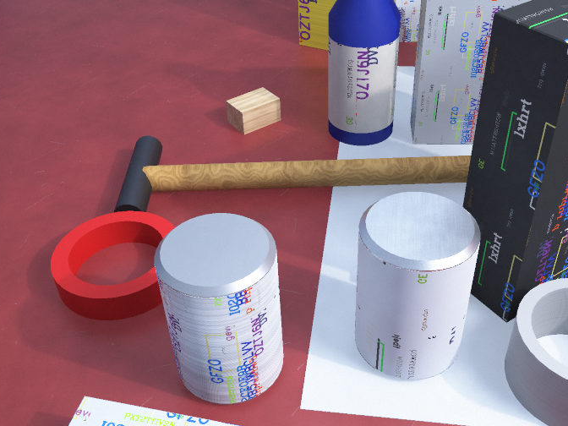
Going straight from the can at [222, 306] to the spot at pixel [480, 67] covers 37.2 cm.
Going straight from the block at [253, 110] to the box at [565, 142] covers 36.4 cm.
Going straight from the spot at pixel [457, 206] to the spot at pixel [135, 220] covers 27.4 cm.
